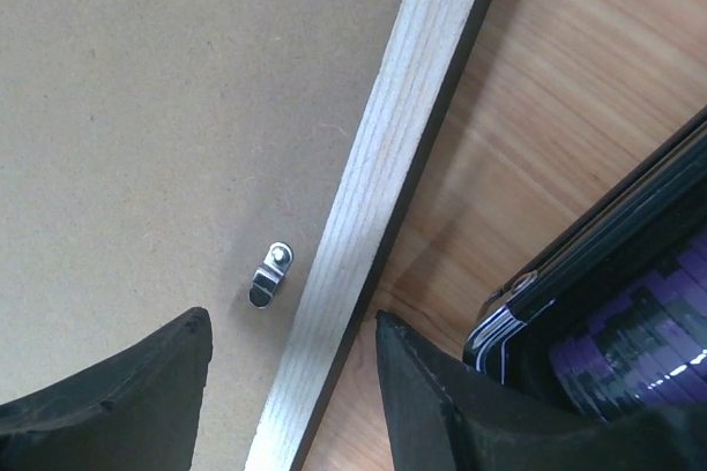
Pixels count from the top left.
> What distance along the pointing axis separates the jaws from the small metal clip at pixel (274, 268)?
I'd say 0.015m.
